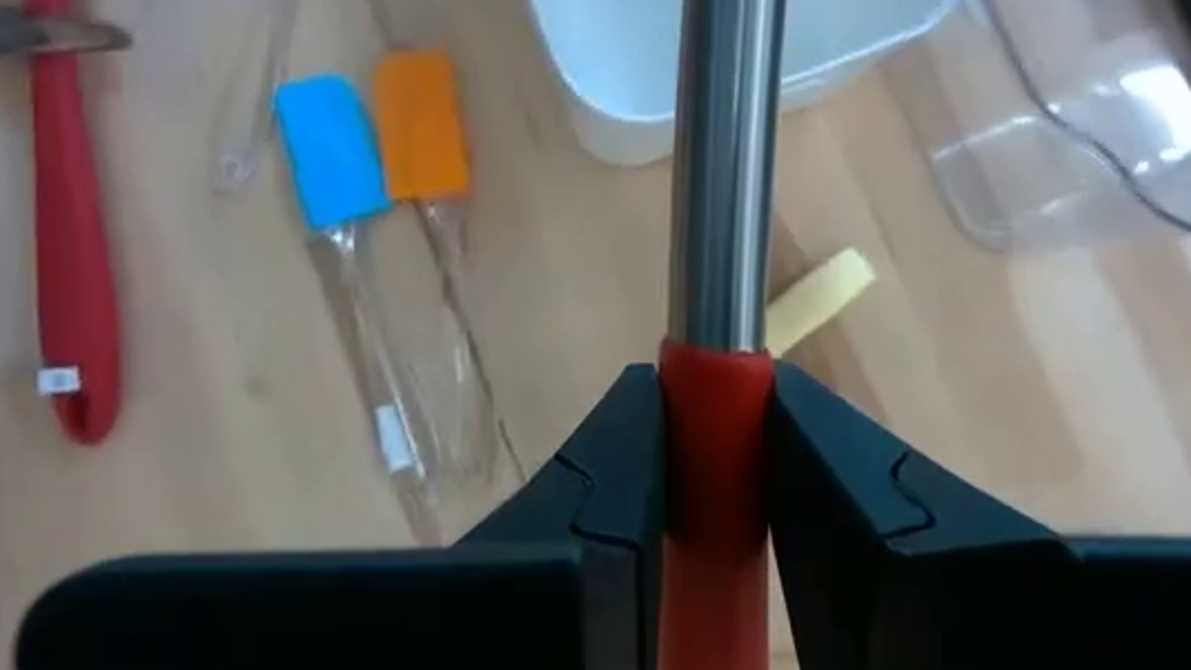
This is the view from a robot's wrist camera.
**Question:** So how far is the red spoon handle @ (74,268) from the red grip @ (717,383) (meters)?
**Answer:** 0.269 m

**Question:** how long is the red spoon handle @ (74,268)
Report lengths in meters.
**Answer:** 0.141 m

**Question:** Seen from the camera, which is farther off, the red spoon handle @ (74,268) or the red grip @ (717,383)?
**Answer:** the red spoon handle

